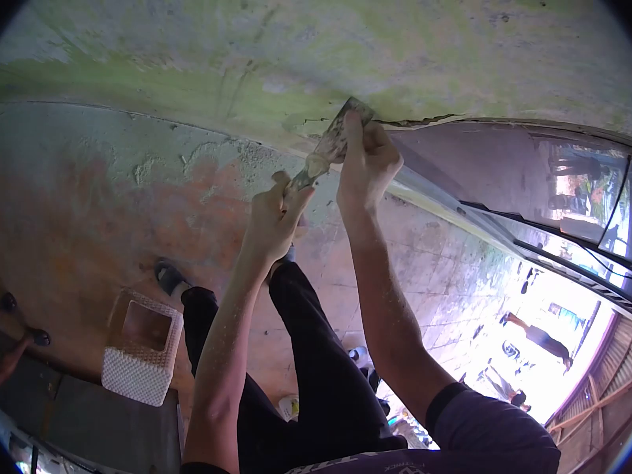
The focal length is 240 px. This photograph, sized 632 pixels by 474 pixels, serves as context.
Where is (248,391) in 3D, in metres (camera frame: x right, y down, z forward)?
(-0.186, 0.428, 0.554)

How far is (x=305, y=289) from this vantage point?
81.1 centimetres

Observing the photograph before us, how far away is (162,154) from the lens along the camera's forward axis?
74.1cm

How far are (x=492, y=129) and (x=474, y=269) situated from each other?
6.918 ft

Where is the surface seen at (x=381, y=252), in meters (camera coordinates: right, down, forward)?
(0.080, 0.018, 0.291)

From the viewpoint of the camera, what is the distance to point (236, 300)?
29.6 cm

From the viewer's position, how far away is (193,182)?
0.833 meters

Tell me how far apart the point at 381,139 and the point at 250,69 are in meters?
0.182

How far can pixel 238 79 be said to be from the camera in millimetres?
279

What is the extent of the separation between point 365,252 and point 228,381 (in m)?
0.259

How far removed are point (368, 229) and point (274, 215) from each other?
0.382ft

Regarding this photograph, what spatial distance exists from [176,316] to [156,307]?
0.096 metres

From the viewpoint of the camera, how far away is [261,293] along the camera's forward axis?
1.093 m

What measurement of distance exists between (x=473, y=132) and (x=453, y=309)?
84.16 inches

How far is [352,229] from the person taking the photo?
0.298 metres

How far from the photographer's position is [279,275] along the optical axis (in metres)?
0.941

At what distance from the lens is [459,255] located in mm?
1676

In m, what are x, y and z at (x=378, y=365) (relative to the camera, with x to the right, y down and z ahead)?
(0.096, 0.196, 0.326)
